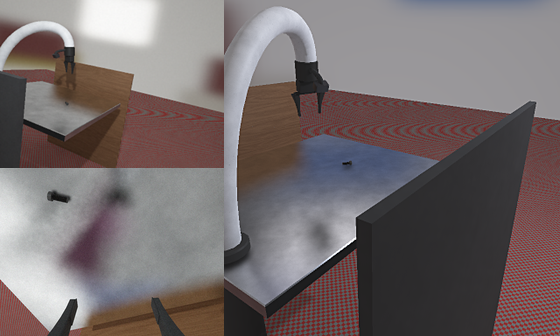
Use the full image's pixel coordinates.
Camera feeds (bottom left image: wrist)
**Question:** how far left or right do the fingers have to go to be in line with the bolt
Measure in inches. Roughly is fine.
**Answer:** Left: 4 in.

**Question:** Along the gripper's axis, how far is the bolt ahead of the jaws (inches)? Roughly is fine.
**Answer:** 6 in.

**Question:** Determine the vertical component, in the gripper camera image, of the bolt's offset from the gripper's pointing line. Measure in inches. Roughly is fine.
**Answer:** Up: 3 in.

